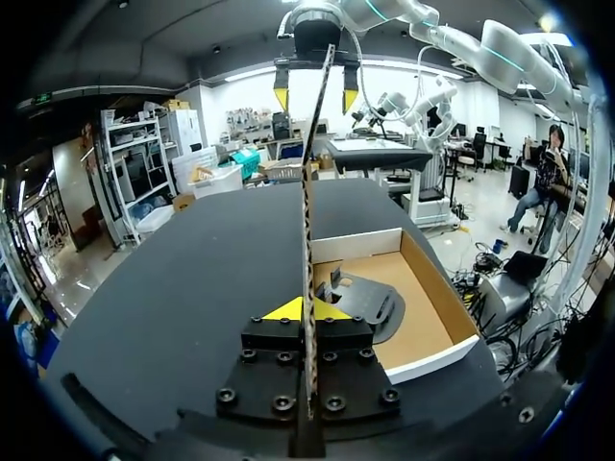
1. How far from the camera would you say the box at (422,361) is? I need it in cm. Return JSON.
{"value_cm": 10.0}
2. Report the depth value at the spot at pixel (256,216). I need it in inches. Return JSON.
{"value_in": 18.2}
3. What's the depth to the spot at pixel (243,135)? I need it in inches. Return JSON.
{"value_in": 179.4}
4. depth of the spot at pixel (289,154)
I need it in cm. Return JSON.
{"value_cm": 427.0}
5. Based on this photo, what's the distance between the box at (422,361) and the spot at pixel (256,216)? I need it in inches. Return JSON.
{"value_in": 16.9}
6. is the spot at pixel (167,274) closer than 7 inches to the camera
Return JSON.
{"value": false}
